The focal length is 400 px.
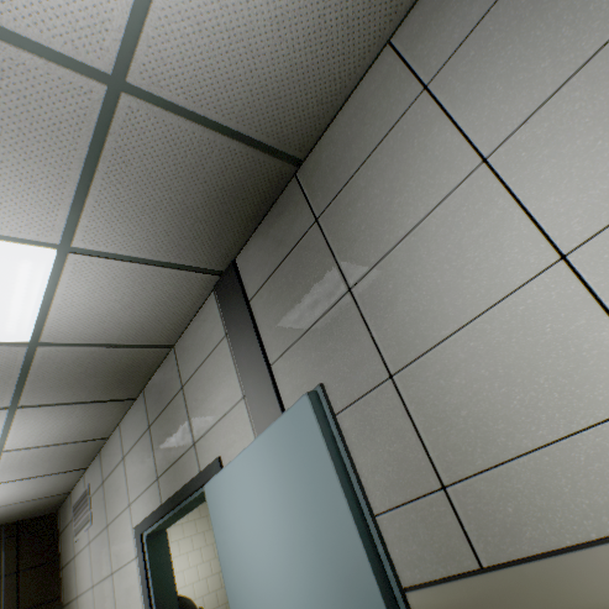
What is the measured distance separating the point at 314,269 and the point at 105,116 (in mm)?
1168

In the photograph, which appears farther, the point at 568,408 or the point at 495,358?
the point at 495,358

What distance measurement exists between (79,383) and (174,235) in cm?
188

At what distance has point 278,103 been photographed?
198 cm

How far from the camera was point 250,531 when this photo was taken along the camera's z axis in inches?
86.0

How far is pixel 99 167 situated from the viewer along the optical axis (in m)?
1.96

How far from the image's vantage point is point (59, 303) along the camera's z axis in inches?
103

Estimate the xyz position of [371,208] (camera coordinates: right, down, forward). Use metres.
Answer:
(0.33, -0.46, 1.91)

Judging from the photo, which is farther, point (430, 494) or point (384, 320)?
point (384, 320)

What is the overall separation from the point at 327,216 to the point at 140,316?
1689mm

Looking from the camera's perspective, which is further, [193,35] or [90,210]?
[90,210]

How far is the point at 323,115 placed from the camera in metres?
2.11

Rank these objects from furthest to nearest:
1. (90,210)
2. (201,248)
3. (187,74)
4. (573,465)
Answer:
(201,248) > (90,210) > (187,74) > (573,465)

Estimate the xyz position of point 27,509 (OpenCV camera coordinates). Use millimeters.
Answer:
(-3958, 2962, 5810)

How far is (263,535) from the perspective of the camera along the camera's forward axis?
2.07 metres

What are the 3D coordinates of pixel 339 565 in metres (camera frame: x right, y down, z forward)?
(0.15, 1.08, 1.58)

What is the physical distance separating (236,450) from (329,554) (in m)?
1.13

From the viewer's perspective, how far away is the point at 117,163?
1.98 metres

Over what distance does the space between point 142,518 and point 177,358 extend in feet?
5.39

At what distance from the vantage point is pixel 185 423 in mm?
3225

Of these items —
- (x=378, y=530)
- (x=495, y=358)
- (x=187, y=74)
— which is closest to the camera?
(x=495, y=358)

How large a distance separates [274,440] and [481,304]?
3.98 ft

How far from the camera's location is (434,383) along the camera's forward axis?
1558 millimetres
